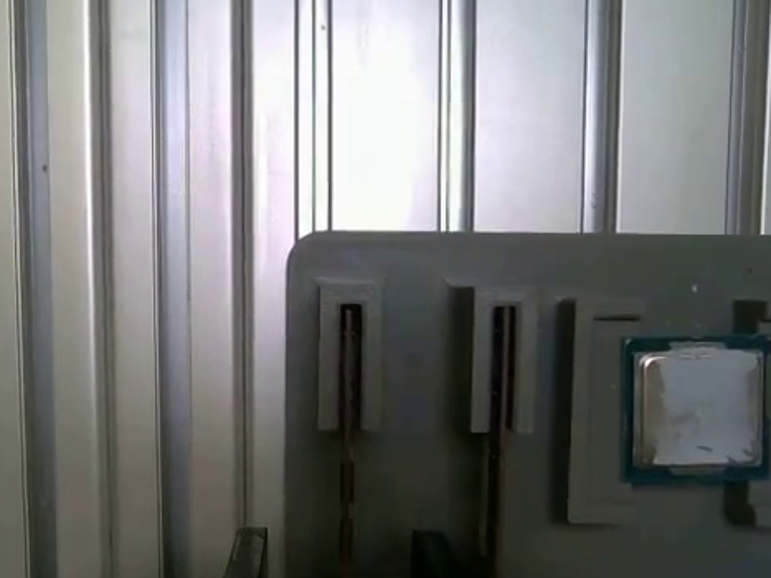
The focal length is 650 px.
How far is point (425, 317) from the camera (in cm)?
17.3
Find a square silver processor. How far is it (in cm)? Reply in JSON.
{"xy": [699, 390], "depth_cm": 16.0}
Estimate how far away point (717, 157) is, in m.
0.174
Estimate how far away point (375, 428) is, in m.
0.166
